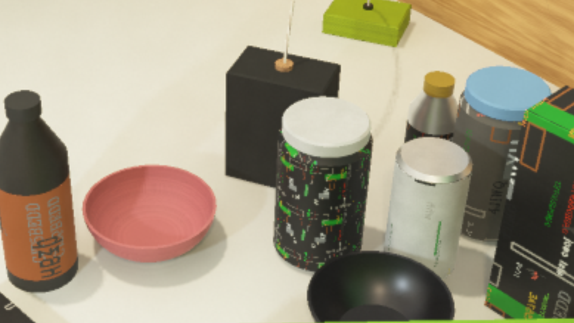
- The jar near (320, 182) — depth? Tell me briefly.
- About 865mm.
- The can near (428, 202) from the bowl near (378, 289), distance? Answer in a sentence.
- I'd say 93mm.
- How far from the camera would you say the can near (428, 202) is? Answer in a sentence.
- I'd say 869mm.
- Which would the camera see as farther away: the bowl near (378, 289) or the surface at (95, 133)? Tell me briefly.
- The surface at (95, 133), by depth.
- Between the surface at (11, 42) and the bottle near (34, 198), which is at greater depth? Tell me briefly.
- the surface at (11, 42)
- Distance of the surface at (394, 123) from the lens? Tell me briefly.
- Looks like 1140mm.
